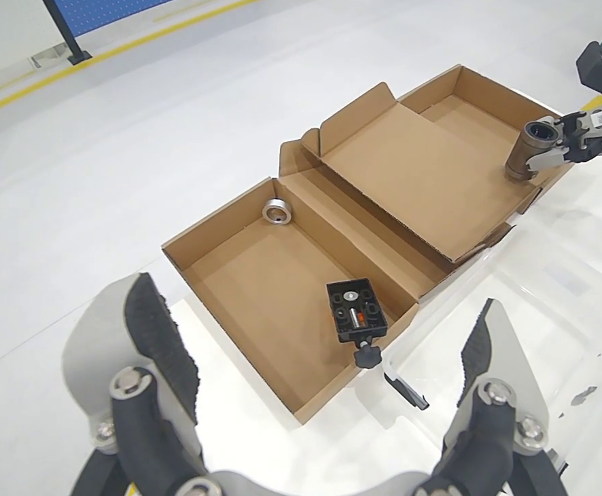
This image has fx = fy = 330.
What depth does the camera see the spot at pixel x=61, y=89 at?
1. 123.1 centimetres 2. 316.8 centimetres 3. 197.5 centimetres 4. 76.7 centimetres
3. 197.5 centimetres
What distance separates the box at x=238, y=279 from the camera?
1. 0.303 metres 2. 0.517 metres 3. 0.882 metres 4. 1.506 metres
2. 0.517 metres
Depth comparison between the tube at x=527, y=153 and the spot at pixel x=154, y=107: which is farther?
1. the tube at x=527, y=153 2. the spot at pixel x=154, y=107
2. the spot at pixel x=154, y=107
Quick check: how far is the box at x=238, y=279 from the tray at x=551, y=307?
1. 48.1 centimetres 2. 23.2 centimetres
1. 48.1 centimetres
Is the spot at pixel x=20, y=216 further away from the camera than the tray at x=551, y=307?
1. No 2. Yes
2. Yes
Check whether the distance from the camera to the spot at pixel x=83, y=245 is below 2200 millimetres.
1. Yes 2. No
1. Yes
